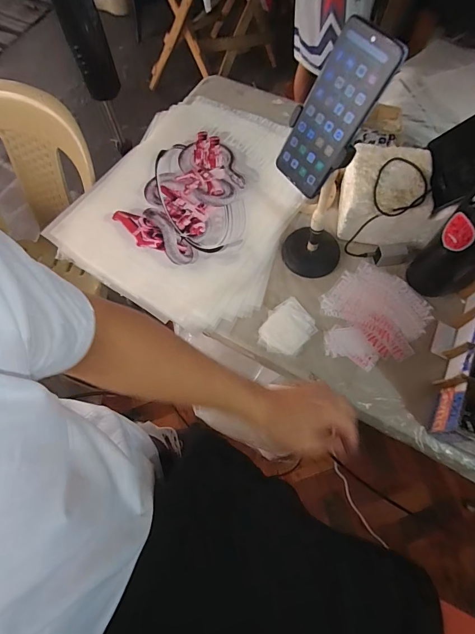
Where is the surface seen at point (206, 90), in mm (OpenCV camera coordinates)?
(-78, -570, 884)

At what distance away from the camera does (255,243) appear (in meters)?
0.681

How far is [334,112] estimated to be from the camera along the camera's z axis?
38.5 centimetres

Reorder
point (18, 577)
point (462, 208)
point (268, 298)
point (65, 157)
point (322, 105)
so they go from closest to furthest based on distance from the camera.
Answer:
point (18, 577), point (322, 105), point (462, 208), point (268, 298), point (65, 157)

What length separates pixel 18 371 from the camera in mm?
182

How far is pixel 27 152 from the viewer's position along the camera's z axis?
2.942 ft

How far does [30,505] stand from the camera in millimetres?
179

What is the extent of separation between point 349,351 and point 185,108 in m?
0.690

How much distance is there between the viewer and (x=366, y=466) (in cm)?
125.6

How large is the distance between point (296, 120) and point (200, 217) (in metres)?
0.324

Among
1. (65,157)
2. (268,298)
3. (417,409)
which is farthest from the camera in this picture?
(65,157)

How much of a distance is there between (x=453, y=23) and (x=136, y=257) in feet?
3.695

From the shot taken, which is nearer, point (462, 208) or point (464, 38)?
point (462, 208)

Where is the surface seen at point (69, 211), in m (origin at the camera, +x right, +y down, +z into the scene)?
(-0.347, -0.218, 0.728)

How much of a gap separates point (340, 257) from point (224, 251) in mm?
221

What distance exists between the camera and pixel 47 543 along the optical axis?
0.629 feet

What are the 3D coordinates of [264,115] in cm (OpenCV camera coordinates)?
(6.4, -48.4, 84.6)

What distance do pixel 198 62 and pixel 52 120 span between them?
55.58 inches

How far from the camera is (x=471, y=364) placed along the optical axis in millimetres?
519

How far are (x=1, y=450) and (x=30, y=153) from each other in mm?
964

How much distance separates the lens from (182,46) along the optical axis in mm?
1828

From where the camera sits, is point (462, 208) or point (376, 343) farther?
point (376, 343)

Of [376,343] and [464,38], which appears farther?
[464,38]
